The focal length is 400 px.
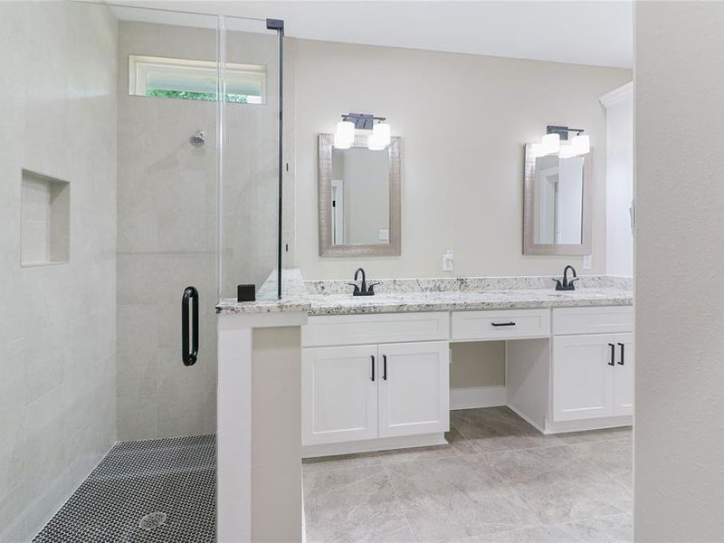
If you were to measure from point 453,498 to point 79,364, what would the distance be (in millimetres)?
1927

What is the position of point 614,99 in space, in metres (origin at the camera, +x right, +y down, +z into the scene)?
(1.95, -1.33, 3.08)

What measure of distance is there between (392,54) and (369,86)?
0.29 metres

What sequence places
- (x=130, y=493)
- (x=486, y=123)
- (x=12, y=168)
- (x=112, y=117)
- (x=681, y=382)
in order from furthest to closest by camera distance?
(x=486, y=123) > (x=112, y=117) > (x=130, y=493) > (x=12, y=168) > (x=681, y=382)

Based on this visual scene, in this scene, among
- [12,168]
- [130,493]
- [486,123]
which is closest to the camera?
[12,168]

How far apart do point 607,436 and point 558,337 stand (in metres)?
0.71

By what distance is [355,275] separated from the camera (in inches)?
111

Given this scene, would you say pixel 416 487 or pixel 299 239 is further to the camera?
pixel 299 239

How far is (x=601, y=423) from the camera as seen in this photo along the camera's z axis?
103 inches

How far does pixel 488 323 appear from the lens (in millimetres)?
2412

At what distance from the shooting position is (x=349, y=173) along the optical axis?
9.29 feet

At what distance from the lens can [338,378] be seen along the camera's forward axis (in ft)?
7.39

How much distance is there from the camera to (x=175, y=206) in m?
2.47

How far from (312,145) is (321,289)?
988 millimetres

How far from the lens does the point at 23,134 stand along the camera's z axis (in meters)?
1.55

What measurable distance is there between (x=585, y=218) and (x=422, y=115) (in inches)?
59.8

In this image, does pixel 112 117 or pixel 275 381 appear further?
pixel 112 117

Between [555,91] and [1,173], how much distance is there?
11.1 ft

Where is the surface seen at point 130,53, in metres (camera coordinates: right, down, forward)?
(-1.38, -1.30, 2.46)

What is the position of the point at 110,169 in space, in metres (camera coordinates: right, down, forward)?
(-1.43, -0.58, 2.34)

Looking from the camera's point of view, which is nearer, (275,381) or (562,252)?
(275,381)

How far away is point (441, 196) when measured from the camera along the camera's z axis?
2957 mm

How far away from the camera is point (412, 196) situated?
292cm
